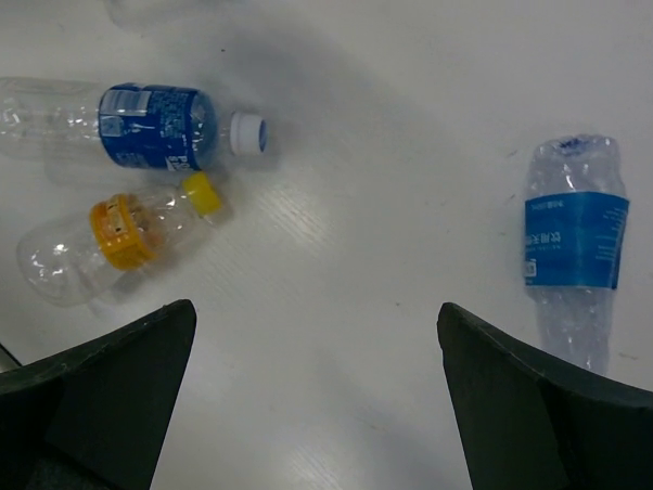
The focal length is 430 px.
Annotating this image, I draw a line starting at the blue-labelled bottle at [131, 125] and ending at the gripper. Does it head left or right?
Answer:
right
If a plan requires the blue-labelled bottle at [131, 125] to be right of the gripper in the camera view, is that requirement met?
Answer:
no
Would the centre of the photo get closer to the yellow cap at [196, 187] if the yellow cap at [196, 187] were nudged slightly rightward?
Answer:
yes
